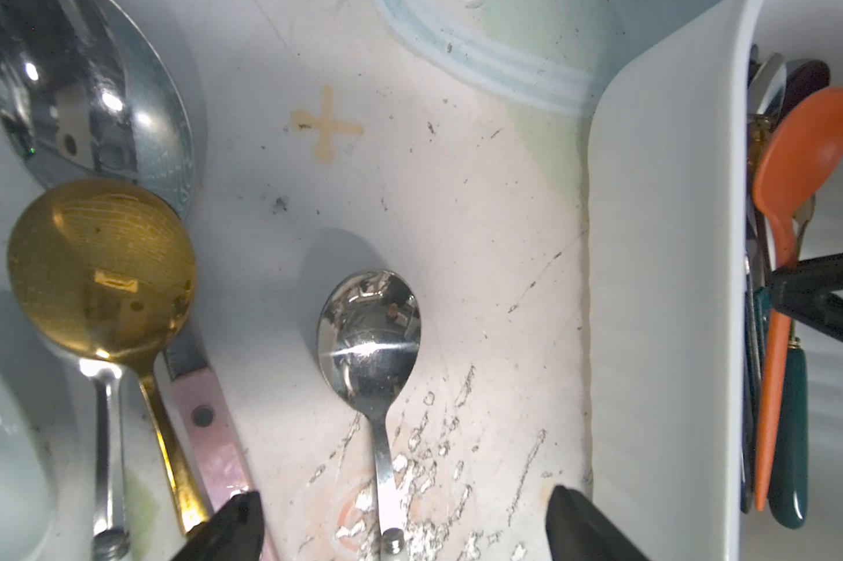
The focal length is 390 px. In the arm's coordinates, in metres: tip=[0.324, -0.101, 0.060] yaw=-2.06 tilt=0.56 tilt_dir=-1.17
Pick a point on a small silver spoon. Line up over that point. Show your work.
Small silver spoon: pixel (370, 332)
Where the gripper would land: (362, 416)
Gap right in the image ≈ -0.002 m
Gap up in the image ≈ 0.031 m
Image right, in the arm's axes = (cos(yaw), sin(yaw)) = (cos(-2.06), sin(-2.06)) = (-0.470, -0.883)
Image up, in the arm's axes = (-sin(yaw), cos(yaw)) = (0.883, -0.470)
Move = gap right × image right + gap up × image up = -0.002 × (-0.470, -0.883) + 0.031 × (0.883, -0.470) = (0.028, -0.013) m
New position = tip + move = (0.324, -0.101) + (0.028, -0.013) = (0.352, -0.114) m
Distance to move = √(0.028² + (-0.013)²) = 0.031 m
Lined up already (within 0.02 m)? 0.031 ≥ 0.02, so no
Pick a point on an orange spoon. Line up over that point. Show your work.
Orange spoon: pixel (802, 151)
Where the gripper would land: (362, 416)
Gap right in the image ≈ 0.154 m
Gap up in the image ≈ 0.088 m
Image right, in the arm's axes = (cos(yaw), sin(yaw)) = (cos(-2.06), sin(-2.06)) = (-0.470, -0.883)
Image up, in the arm's axes = (-sin(yaw), cos(yaw)) = (0.883, -0.470)
Move = gap right × image right + gap up × image up = 0.154 × (-0.470, -0.883) + 0.088 × (0.883, -0.470) = (0.005, -0.177) m
New position = tip + move = (0.324, -0.101) + (0.005, -0.177) = (0.329, -0.278) m
Distance to move = √(0.005² + (-0.177)²) = 0.177 m
Lined up already (within 0.02 m)? 0.177 ≥ 0.02, so no
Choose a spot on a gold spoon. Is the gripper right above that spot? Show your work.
Gold spoon: pixel (101, 265)
Where the gripper would land: (362, 416)
Gap right in the image ≈ -0.069 m
Gap up in the image ≈ 0.051 m
Image right, in the arm's axes = (cos(yaw), sin(yaw)) = (cos(-2.06), sin(-2.06)) = (-0.470, -0.883)
Image up, in the arm's axes = (-sin(yaw), cos(yaw)) = (0.883, -0.470)
Move = gap right × image right + gap up × image up = -0.069 × (-0.470, -0.883) + 0.051 × (0.883, -0.470) = (0.077, 0.037) m
New position = tip + move = (0.324, -0.101) + (0.077, 0.037) = (0.401, -0.064) m
Distance to move = √(0.077² + 0.037²) = 0.085 m
Lined up (within 0.02 m)? 0.085 ≥ 0.02, so no
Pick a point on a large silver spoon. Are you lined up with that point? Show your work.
Large silver spoon: pixel (81, 80)
Where the gripper would land: (362, 416)
Gap right in the image ≈ -0.070 m
Gap up in the image ≈ 0.091 m
Image right, in the arm's axes = (cos(yaw), sin(yaw)) = (cos(-2.06), sin(-2.06)) = (-0.470, -0.883)
Image up, in the arm's axes = (-sin(yaw), cos(yaw)) = (0.883, -0.470)
Move = gap right × image right + gap up × image up = -0.070 × (-0.470, -0.883) + 0.091 × (0.883, -0.470) = (0.113, 0.019) m
New position = tip + move = (0.324, -0.101) + (0.113, 0.019) = (0.437, -0.082) m
Distance to move = √(0.113² + 0.019²) = 0.115 m
Lined up (within 0.02 m)? 0.115 ≥ 0.02, so no
